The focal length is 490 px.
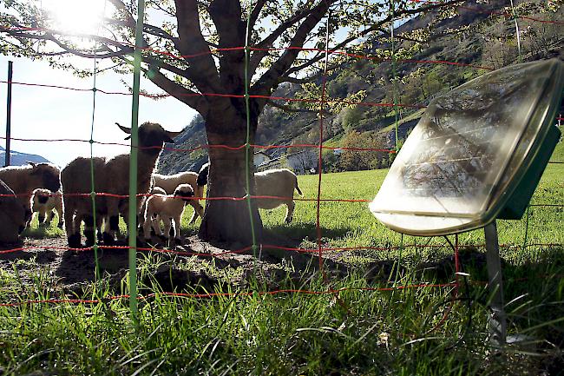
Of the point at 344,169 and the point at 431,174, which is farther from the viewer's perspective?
the point at 344,169

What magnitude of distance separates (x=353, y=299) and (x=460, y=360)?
0.89 m

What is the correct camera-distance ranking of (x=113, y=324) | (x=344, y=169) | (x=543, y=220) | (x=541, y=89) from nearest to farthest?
1. (x=541, y=89)
2. (x=113, y=324)
3. (x=543, y=220)
4. (x=344, y=169)

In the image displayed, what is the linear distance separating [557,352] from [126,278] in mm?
3045

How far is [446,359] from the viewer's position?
2299 mm

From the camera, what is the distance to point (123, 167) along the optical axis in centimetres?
692

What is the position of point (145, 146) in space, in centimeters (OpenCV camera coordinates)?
(-195, -60, 695)

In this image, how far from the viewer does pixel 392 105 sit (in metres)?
3.79

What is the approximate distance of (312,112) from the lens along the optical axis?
32.0 ft

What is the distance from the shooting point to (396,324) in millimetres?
2668

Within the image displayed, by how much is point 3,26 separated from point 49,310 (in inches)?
215

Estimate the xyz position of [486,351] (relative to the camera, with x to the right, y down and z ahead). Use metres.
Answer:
(1.03, 0.82, 2.46)

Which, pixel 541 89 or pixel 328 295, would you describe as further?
pixel 328 295

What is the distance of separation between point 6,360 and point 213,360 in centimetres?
100

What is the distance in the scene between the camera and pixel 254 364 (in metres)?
2.30

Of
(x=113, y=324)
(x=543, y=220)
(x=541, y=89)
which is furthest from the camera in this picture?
(x=543, y=220)

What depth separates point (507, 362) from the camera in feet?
7.33

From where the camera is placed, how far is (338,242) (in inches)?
283

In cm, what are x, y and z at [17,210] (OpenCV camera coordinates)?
(-404, 35, 744)

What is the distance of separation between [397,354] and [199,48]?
569cm

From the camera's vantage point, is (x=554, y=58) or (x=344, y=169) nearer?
(x=554, y=58)

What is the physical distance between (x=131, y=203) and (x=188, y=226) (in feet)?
23.2

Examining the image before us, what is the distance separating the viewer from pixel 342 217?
1052 cm
